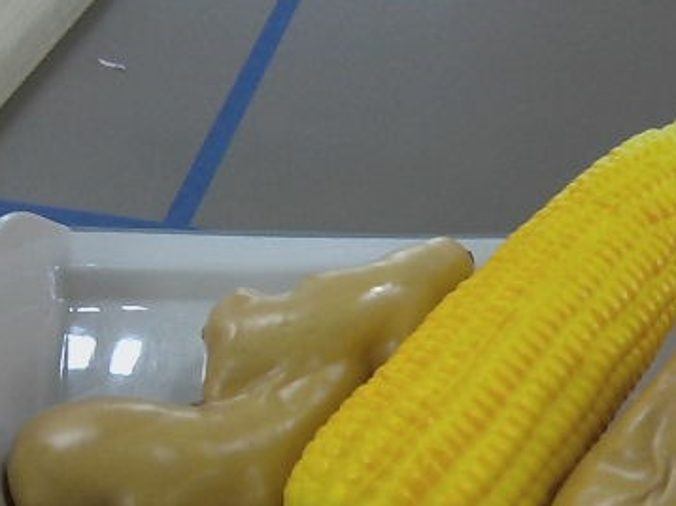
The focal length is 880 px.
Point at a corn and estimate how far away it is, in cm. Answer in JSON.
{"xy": [437, 465], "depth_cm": 19.2}
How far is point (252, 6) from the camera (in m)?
0.406
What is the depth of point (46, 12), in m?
0.375
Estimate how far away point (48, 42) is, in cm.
37.8
